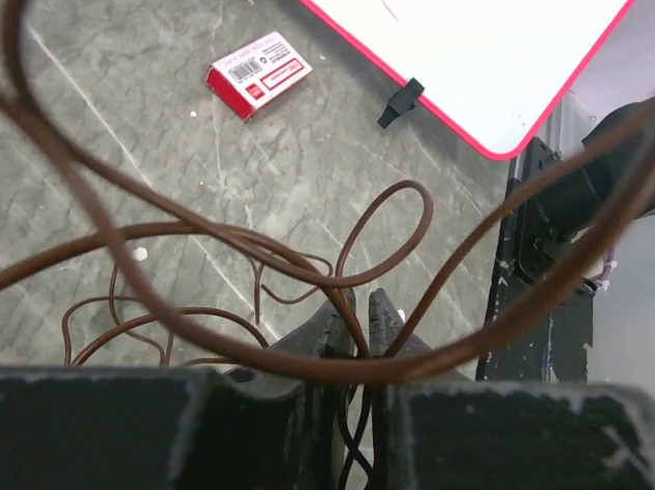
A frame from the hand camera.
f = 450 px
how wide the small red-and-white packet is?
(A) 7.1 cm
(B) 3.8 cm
B
